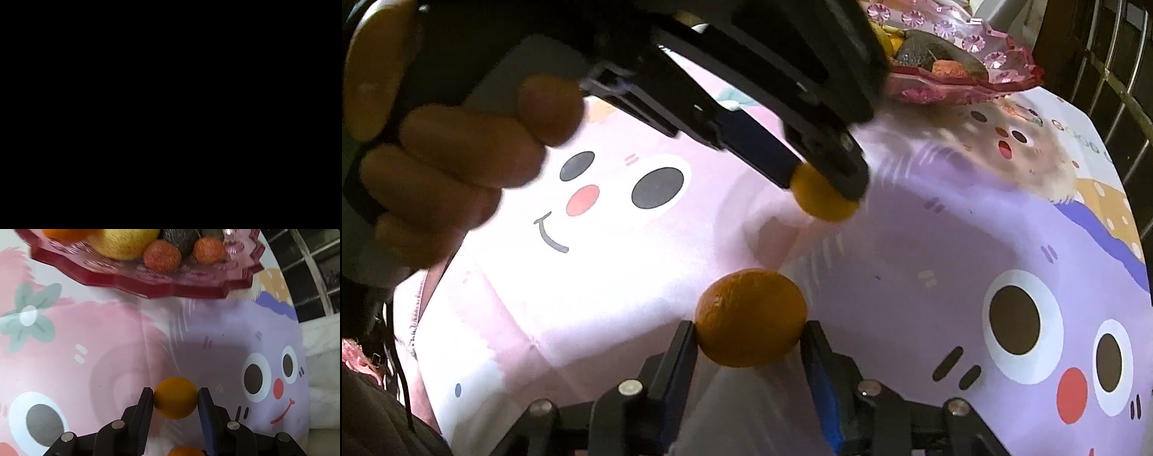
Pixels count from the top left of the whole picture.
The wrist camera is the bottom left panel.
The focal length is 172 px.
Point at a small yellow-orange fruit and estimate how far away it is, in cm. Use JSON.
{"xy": [175, 398], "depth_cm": 11.1}
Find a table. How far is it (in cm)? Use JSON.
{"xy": [118, 342], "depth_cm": 14.8}
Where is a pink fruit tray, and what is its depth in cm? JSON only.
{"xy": [174, 283], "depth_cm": 10.0}
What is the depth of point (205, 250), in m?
0.137
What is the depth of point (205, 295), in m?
0.108
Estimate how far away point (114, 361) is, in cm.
14.4
